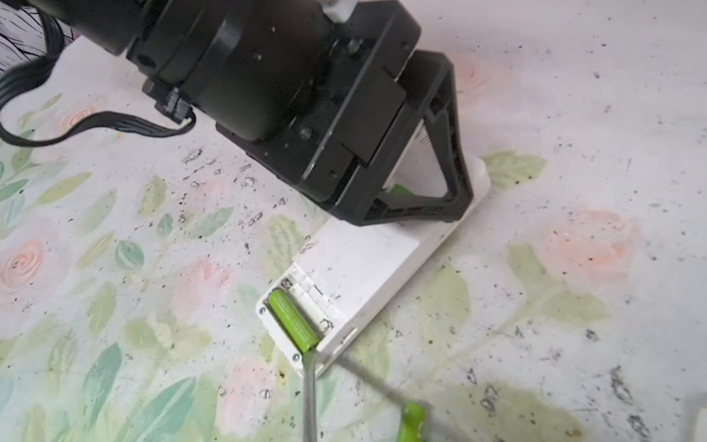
[INFO] the white remote located at (369, 264) to the spot at pixel (50, 193) straight line (inches): 12.9
[INFO] the white remote located at (369, 264) distance from viewpoint (inches): 8.4
[INFO] camera range to the worktop located at (632, 160) (inches): 10.0
